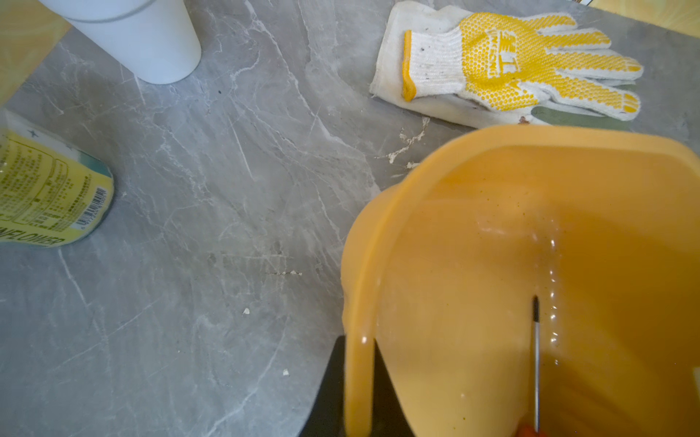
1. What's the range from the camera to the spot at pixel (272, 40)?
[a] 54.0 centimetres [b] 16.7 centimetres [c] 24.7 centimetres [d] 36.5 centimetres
[c]
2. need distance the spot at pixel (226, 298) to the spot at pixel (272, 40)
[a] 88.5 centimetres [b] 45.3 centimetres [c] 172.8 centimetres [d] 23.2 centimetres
[d]
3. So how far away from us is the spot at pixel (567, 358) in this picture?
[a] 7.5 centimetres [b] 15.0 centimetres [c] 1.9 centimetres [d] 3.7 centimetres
[b]
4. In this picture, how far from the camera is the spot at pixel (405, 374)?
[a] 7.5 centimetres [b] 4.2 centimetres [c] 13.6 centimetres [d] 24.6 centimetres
[c]
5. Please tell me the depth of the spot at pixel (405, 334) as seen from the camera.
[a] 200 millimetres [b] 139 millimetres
[b]
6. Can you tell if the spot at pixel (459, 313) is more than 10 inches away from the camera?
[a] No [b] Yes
[a]
